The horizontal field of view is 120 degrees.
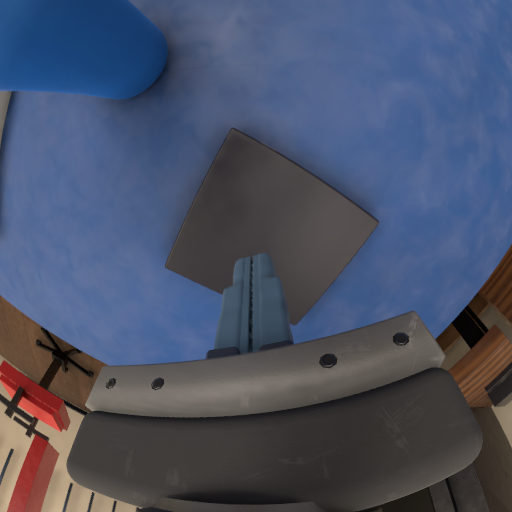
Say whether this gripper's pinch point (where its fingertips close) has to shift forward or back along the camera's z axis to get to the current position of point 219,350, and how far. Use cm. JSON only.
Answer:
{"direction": "back", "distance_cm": 7.1}

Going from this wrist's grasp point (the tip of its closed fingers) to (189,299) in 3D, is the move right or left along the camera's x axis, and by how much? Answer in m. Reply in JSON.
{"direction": "left", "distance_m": 0.069}

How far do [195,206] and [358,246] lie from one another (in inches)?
5.41

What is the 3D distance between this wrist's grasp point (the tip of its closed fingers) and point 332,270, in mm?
85

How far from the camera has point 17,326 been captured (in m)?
1.35

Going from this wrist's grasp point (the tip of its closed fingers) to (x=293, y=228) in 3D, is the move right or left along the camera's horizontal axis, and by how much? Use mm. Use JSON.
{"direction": "right", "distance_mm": 29}

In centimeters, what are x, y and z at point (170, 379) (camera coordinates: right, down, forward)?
(-2.6, 3.7, 6.4)

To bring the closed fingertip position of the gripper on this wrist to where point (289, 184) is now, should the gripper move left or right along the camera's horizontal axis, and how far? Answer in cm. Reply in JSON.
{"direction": "right", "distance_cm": 2.4}

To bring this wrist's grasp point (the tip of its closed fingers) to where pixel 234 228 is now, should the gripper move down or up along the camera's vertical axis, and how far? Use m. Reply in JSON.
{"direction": "up", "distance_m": 0.029}

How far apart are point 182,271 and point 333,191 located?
0.14 meters

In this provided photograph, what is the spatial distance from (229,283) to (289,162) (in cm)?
11.3

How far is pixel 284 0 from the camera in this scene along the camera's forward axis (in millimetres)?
114

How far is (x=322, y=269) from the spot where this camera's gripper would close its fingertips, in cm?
7.8

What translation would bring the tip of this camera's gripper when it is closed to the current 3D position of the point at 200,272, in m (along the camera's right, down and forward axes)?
(-0.048, 0.006, 0.053)

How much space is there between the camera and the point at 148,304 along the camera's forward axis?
248 mm

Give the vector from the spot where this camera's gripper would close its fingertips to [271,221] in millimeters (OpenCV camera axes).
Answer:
(12, -34, 31)

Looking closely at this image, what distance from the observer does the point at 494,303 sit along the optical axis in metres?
0.76

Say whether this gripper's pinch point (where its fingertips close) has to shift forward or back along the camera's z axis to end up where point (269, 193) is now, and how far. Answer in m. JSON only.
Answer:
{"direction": "forward", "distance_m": 0.021}

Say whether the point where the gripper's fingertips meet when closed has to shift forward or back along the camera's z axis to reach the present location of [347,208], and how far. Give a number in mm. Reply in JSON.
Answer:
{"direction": "forward", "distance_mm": 26}

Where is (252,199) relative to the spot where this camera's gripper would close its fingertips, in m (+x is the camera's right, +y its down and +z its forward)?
(-0.003, -0.050, 0.023)
